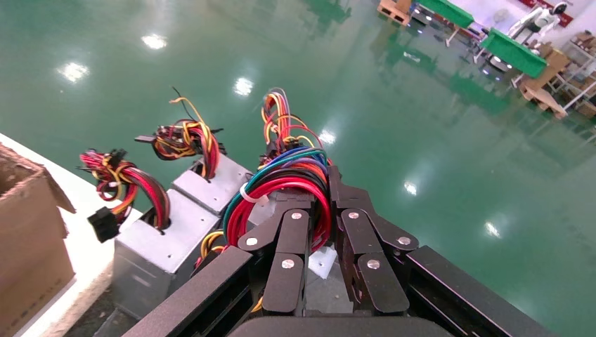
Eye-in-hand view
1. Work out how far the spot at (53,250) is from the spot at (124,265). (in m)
0.219 meters.
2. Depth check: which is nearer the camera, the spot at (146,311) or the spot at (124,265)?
The spot at (124,265).
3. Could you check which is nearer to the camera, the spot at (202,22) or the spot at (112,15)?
The spot at (112,15).
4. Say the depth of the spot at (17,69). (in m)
1.556 meters.
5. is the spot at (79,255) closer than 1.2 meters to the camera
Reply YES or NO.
YES.
